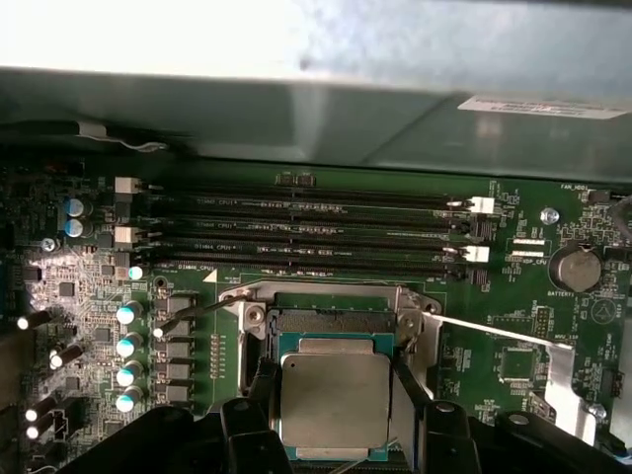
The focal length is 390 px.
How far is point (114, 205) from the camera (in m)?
0.176
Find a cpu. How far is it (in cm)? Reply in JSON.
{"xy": [336, 401], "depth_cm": 15.2}
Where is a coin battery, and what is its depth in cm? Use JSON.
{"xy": [577, 269], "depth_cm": 17.9}
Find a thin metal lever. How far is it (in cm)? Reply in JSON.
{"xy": [493, 331], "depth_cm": 18.3}
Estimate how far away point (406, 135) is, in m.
0.105
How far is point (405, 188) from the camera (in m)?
0.178
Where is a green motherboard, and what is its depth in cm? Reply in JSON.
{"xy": [514, 325], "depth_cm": 18.7}
